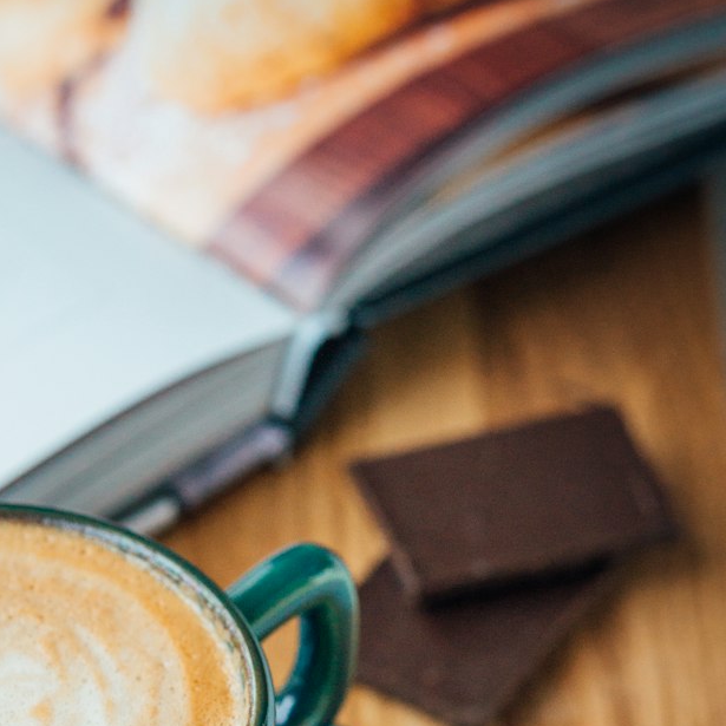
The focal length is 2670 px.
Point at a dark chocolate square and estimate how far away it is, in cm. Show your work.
Pixel: (516, 504)
Edge pixels: (380, 522), (658, 482)
Apparent size = sqrt((658 - 380)^2 + (522 - 482)^2) = 281 px
Actual size ≈ 5.0 cm
Depth = focal length * actual size / apparent size = 2670 * 5.0 / 281 = 47.5 cm
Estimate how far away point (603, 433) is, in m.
0.497
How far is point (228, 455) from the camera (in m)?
0.496
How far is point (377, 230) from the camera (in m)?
0.501
